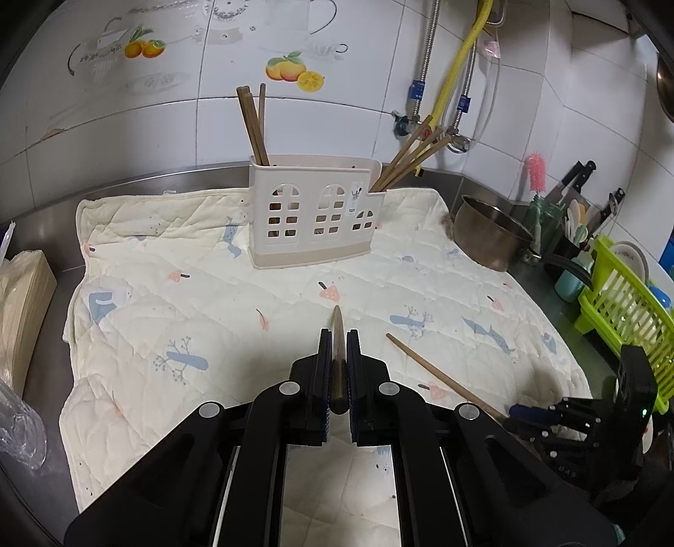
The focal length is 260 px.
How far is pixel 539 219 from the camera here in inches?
19.70

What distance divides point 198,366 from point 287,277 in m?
0.17

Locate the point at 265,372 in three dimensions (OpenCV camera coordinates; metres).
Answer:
(-0.070, 0.095, 0.226)

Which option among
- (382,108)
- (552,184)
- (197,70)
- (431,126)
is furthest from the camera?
(552,184)

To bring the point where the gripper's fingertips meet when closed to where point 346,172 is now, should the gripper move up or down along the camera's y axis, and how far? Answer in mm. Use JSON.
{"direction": "up", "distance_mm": 158}

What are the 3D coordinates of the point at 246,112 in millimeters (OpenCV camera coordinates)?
(-87, -150, 199)

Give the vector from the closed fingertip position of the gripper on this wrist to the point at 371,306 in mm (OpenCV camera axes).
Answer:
(40, 8, 192)

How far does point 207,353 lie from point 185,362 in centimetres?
2.4

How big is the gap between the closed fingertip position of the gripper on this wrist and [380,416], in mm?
62

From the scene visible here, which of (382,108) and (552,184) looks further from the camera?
(552,184)

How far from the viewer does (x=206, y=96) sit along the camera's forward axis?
0.908 ft

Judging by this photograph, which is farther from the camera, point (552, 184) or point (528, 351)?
point (552, 184)

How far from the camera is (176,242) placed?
0.33m

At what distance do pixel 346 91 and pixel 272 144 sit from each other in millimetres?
162

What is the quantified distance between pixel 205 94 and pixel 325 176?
0.23 meters

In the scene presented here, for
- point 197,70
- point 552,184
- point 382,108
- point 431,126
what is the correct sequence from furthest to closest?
point 552,184 > point 431,126 > point 382,108 > point 197,70

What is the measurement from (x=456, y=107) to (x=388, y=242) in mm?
370

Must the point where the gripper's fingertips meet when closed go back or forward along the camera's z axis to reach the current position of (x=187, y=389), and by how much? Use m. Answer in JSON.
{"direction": "forward", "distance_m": 0.059}

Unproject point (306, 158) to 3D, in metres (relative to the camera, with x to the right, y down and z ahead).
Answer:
(-0.045, -0.158, 0.336)

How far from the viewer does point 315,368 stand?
0.09 m

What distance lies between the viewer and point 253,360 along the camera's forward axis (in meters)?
0.23

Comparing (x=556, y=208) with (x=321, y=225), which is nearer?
(x=321, y=225)

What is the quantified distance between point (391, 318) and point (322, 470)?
0.645ft

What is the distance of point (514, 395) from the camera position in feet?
0.76

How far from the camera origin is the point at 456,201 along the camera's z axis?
2.154 feet

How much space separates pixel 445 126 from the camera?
49.0 cm

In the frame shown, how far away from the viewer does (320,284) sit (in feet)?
1.11
